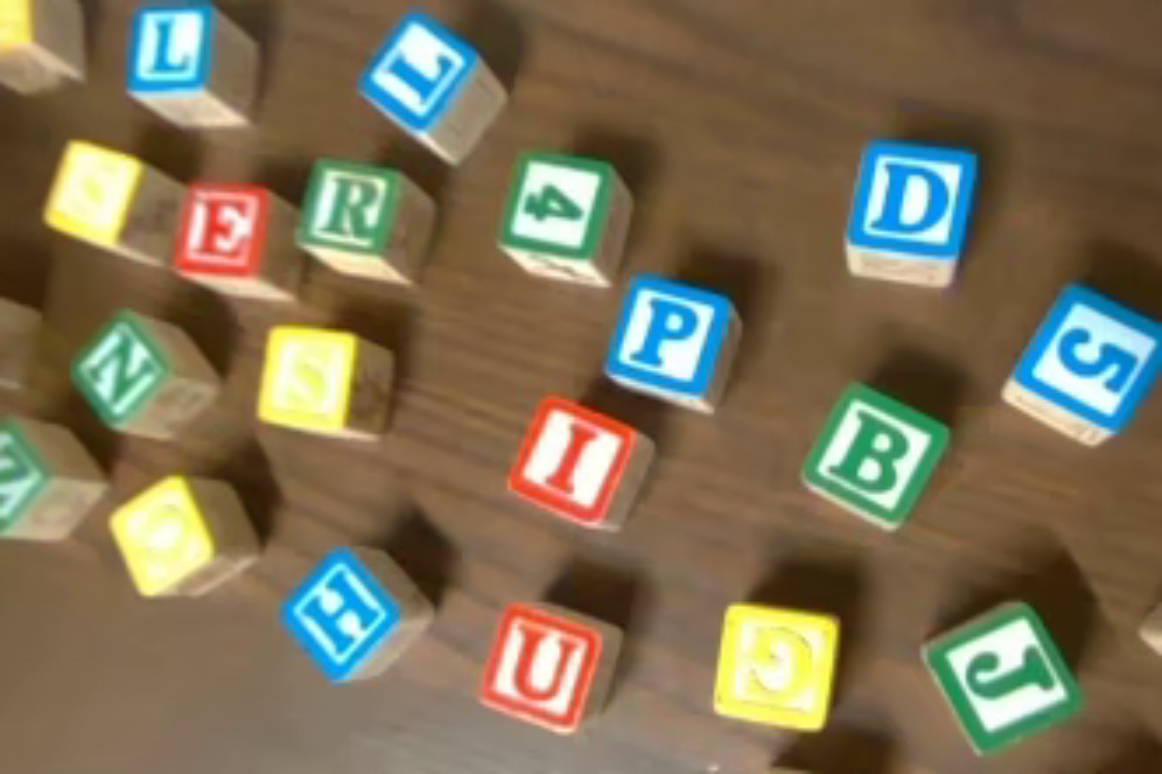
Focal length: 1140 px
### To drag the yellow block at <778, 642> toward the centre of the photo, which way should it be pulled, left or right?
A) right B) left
B) left

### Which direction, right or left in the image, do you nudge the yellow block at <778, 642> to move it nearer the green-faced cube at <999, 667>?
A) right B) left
A) right

